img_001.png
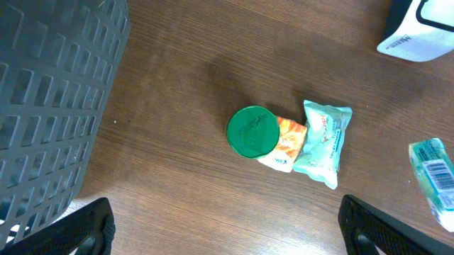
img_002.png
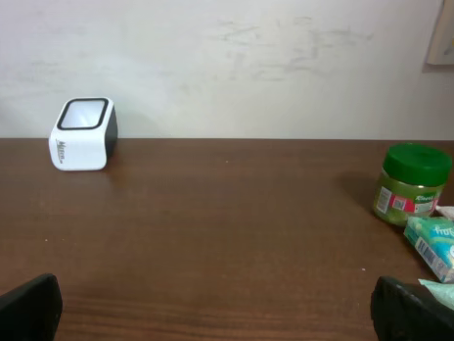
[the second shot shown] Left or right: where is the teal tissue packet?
right
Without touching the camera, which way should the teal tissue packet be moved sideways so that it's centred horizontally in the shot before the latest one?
left
